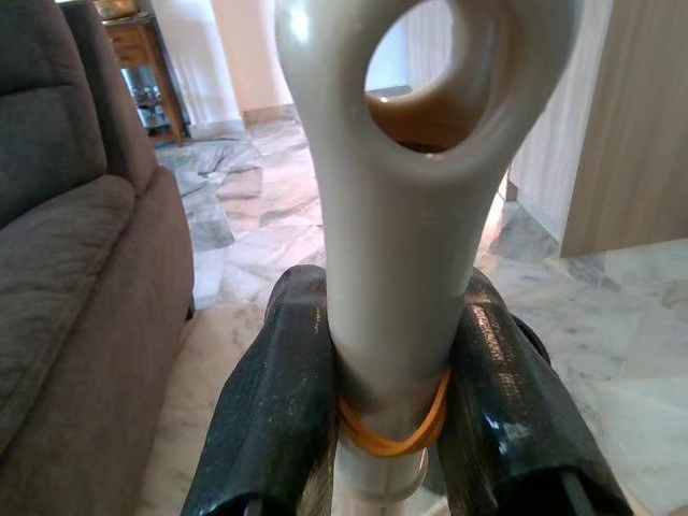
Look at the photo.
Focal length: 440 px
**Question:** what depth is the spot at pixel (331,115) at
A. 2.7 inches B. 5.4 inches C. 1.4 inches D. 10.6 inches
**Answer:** A

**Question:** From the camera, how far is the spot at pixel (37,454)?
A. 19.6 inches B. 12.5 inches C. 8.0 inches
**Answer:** A

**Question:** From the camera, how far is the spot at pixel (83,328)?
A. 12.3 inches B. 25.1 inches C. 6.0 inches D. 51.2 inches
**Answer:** B

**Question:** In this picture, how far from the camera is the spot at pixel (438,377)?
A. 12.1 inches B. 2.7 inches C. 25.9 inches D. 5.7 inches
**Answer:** B

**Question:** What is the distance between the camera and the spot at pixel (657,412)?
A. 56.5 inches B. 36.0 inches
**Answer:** B

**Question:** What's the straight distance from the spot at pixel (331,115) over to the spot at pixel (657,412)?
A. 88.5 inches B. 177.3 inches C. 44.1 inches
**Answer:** C

